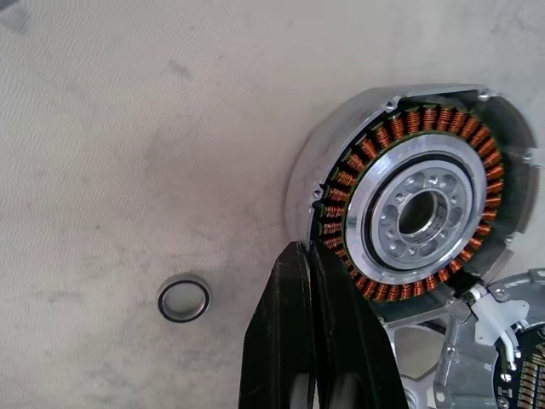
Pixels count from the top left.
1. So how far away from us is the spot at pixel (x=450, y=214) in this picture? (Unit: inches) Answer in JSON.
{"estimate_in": 4.7}
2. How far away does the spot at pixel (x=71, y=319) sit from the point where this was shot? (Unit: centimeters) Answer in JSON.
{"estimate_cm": 10.8}
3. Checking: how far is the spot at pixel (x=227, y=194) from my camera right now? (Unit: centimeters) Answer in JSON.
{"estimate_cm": 11.2}
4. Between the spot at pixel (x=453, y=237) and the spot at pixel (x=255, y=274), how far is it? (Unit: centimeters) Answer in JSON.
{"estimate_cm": 7.4}
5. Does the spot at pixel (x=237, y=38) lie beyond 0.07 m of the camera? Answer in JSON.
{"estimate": true}
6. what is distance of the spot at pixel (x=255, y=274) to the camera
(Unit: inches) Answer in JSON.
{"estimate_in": 4.9}
